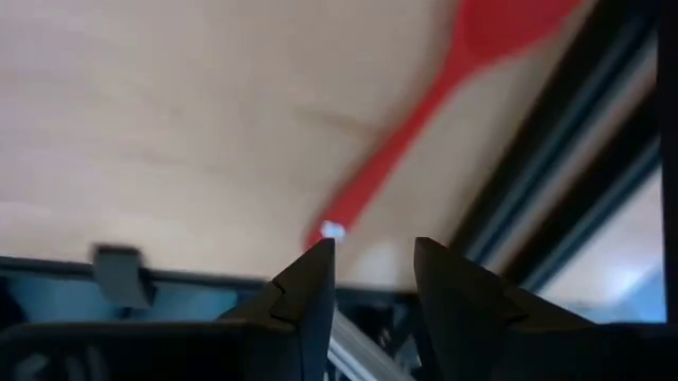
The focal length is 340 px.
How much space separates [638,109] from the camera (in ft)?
0.510

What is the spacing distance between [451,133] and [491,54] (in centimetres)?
4.3

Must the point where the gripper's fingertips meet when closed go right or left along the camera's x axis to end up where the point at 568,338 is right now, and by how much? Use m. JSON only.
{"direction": "right", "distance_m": 0.019}

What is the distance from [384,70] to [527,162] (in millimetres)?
89

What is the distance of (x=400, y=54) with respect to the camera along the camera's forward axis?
0.494 ft

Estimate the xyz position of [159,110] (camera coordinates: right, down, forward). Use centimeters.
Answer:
(-8.8, -4.0, 16.5)

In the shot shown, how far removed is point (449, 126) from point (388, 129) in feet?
0.103

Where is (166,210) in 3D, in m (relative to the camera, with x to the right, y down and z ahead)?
(-0.106, 0.011, 0.207)

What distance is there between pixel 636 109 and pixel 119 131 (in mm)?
249

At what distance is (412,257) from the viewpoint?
24.0 centimetres

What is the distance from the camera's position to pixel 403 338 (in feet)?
0.736

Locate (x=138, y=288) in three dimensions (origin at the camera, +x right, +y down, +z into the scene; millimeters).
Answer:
(-147, 70, 246)

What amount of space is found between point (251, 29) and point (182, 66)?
0.120ft

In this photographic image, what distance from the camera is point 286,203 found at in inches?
8.10

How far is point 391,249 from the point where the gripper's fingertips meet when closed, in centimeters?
12.8

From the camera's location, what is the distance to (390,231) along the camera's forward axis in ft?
0.731

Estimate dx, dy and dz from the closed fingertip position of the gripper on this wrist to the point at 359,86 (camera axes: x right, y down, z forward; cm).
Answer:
(-0.2, -6.8, 5.1)

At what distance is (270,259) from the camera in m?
0.239

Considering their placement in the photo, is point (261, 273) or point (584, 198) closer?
point (584, 198)

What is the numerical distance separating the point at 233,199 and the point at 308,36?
0.104 metres

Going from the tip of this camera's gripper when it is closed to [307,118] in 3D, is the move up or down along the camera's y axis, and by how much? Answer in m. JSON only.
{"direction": "up", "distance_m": 0.055}

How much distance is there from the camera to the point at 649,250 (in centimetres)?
22.4

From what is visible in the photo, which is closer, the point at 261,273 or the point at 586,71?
the point at 586,71

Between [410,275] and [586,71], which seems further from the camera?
[410,275]

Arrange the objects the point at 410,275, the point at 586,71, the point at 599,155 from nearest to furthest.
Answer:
the point at 586,71 → the point at 599,155 → the point at 410,275

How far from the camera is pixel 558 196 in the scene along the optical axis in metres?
0.188

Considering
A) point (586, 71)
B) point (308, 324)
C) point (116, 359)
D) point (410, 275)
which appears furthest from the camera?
point (410, 275)
